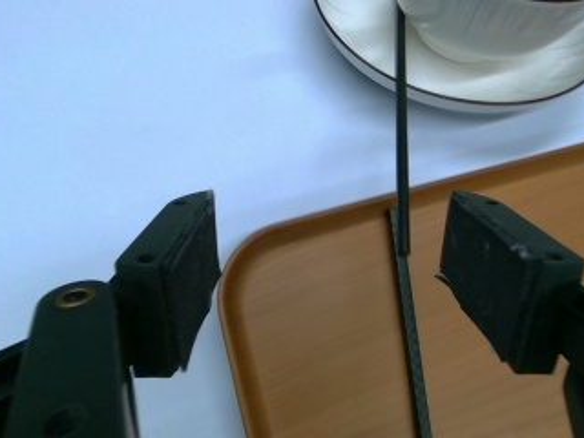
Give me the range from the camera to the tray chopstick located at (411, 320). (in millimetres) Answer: The distance from the camera to the tray chopstick located at (411, 320) is 172 mm.
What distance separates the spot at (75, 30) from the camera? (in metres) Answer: The distance from the camera to the spot at (75, 30) is 0.246 m.
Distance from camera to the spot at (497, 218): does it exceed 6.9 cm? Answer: Yep.
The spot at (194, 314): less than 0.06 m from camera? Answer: Nope.
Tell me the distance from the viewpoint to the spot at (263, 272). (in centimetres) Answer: Seen from the camera, the spot at (263, 272) lies at a depth of 18.0 cm.
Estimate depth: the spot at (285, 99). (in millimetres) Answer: From where the picture was taken, the spot at (285, 99) is about 231 mm away.
